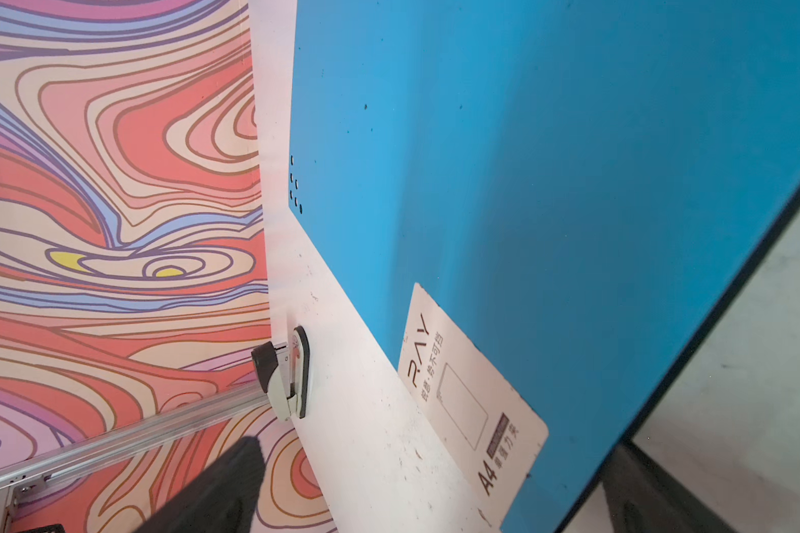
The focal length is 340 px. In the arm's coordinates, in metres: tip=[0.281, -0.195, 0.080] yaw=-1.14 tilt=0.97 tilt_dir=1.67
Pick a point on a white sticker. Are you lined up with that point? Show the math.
White sticker: pixel (482, 418)
Going straight down, the gripper lands at: (514, 409)
Offset right in the image: about -0.015 m
Offset up in the image: about -0.012 m
Image right, in the arm's axes = (cos(yaw), sin(yaw)) = (cos(-1.14), sin(-1.14)) = (0.418, -0.909)
Image up, in the arm's axes = (-sin(yaw), cos(yaw)) = (0.909, 0.418)
Move = offset right * image right + offset up * image up = -0.015 * (0.418, -0.909) + (-0.012) * (0.909, 0.418) = (-0.017, 0.009) m
Target = tip + move = (0.281, -0.195) + (-0.017, 0.009) = (0.264, -0.186) m
Length of the move = sqrt((-0.017)^2 + 0.009^2) = 0.019 m
Lined up (within 0.02 m)? 0.019 < 0.02, so yes
